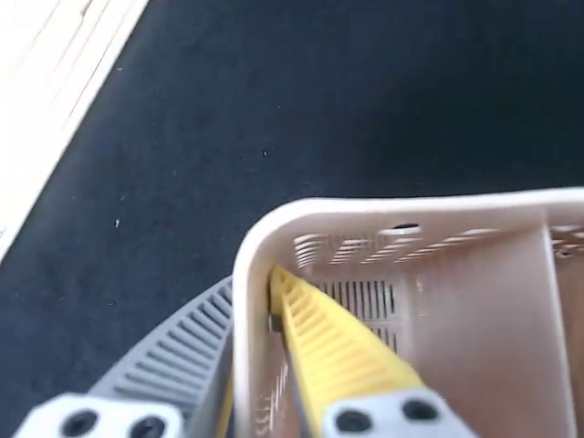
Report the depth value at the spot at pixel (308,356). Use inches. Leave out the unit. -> 3.8
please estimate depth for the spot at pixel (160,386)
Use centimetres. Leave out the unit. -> 8.7
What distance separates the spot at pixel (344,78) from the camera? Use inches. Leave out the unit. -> 9.8
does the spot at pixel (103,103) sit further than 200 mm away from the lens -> Yes
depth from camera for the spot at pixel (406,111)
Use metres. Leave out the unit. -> 0.250
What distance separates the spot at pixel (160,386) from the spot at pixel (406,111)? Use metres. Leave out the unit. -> 0.214
